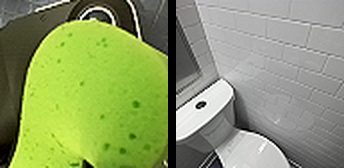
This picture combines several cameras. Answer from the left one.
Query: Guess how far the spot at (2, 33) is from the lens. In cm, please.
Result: 31.0 cm
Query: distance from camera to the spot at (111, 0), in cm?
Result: 24.8 cm
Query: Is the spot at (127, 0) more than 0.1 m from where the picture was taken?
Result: yes
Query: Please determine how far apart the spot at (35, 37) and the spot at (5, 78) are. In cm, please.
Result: 12.2 cm
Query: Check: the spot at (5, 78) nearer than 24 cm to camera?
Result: no
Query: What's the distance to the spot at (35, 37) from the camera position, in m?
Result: 0.292 m
